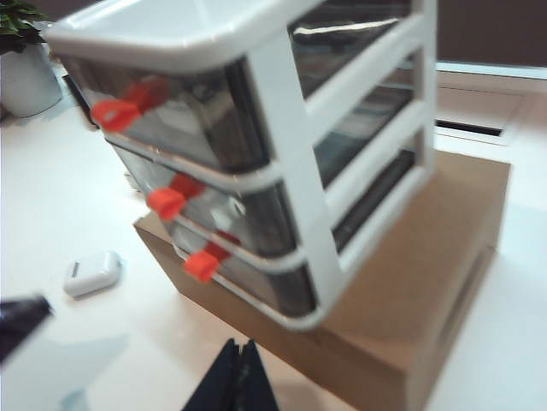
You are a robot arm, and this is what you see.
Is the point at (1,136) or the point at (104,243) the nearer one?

point at (104,243)

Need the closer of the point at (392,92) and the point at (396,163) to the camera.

point at (392,92)

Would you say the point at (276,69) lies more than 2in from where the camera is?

yep

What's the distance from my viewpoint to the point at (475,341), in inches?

10.9

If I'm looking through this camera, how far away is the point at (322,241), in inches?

7.4

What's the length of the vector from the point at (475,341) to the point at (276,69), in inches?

9.7

